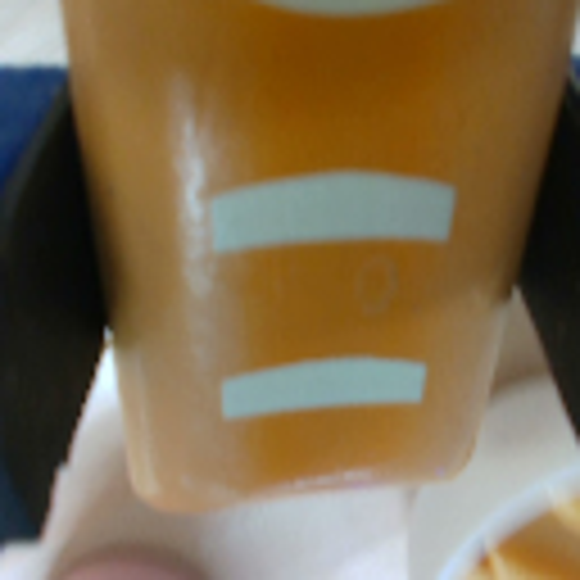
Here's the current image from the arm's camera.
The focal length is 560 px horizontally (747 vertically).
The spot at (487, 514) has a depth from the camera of 172 millimetres.
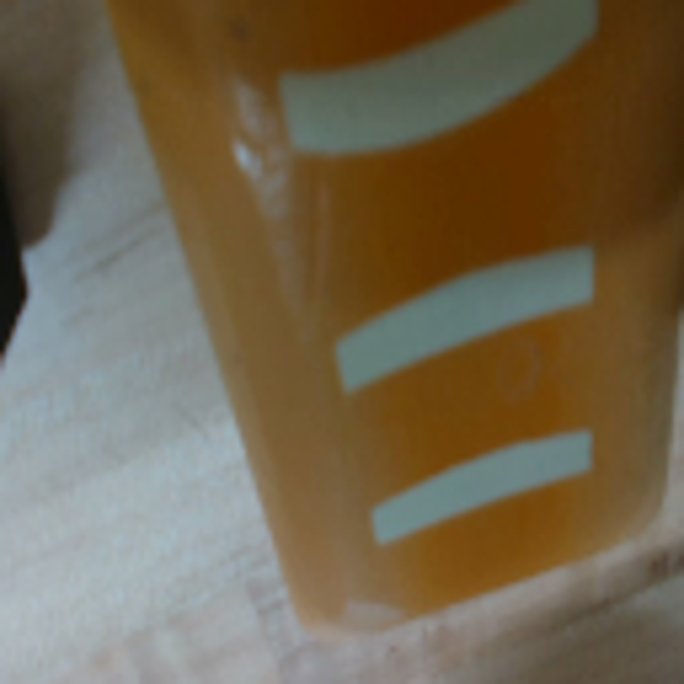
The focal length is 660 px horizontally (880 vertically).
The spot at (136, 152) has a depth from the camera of 73 millimetres.
